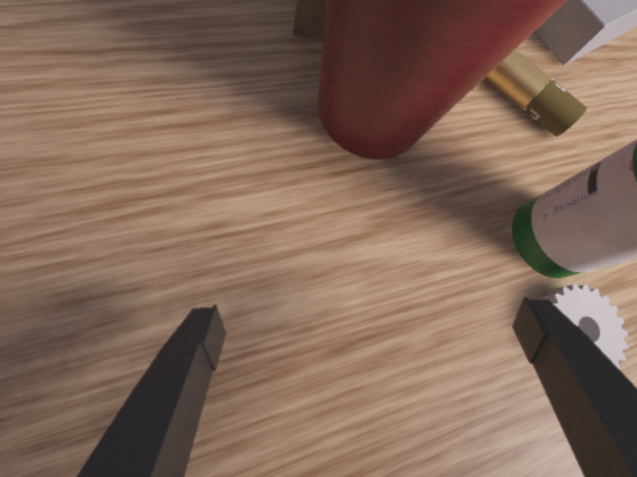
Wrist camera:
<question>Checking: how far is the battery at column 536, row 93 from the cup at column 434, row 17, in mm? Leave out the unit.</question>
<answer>139</answer>
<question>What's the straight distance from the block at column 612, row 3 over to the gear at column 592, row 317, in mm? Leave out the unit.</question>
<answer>193</answer>
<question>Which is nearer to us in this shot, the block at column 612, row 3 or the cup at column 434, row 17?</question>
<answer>cup</answer>
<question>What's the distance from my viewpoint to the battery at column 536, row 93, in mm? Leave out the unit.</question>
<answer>205</answer>
